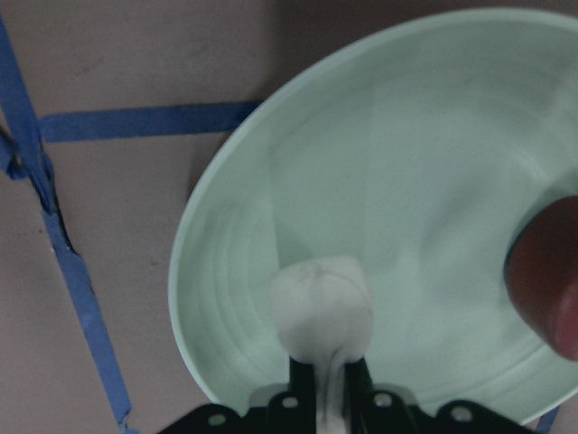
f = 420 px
Going by depth from the camera, is the spot at pixel column 118, row 413 the nearer one relative to the spot at pixel column 522, row 60?
no
Which one is closer to the lens, the spot at pixel column 427, row 32 or the spot at pixel column 461, row 244, in this image?
spot at pixel column 427, row 32
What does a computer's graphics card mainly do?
renders images
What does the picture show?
A black gripper with a white rounded thing at its center is over a pale green dish holding a dark red object, with strips of blue tape on the brownish-grey surface around it.
Depth to the spot near column 321, row 302, please. In mm, please. Leave out the unit.
149
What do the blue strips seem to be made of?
adhesive tape
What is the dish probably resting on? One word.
table
